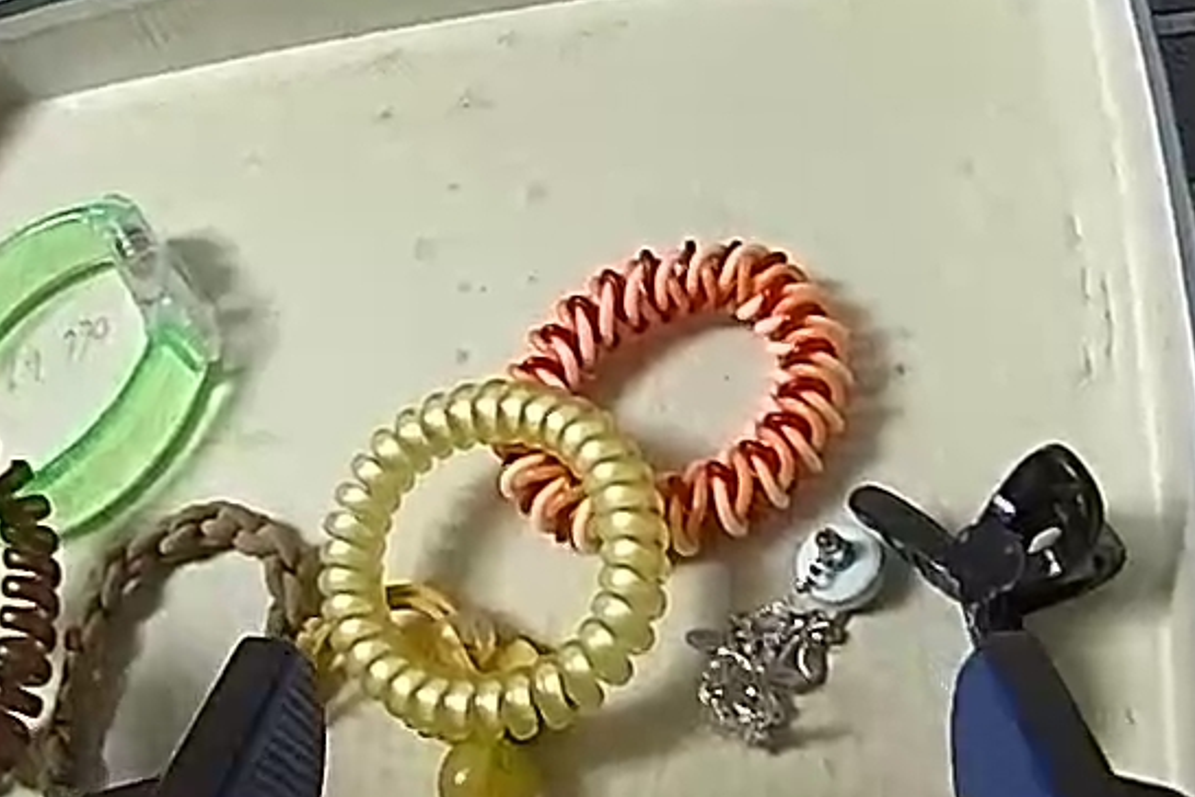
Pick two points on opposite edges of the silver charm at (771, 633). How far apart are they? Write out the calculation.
Real size ~ 3.3 cm
Edges: (711, 721), (850, 521)
Size in pixels = sqrt((850 - 711)**2 + (721 - 521)**2) = 244 px
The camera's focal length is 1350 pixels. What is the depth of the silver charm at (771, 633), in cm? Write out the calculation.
Distance = focal length * real size / size in pixels = 1350 * 3.3 / 244 = 18.3 cm
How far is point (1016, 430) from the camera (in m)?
0.195
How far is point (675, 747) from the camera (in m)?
0.180
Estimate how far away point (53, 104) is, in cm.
33.0
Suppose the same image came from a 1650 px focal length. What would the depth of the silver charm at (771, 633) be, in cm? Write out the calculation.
Distance = focal length * real size / size in pixels = 1650 * 3.3 / 244 = 22.3 cm
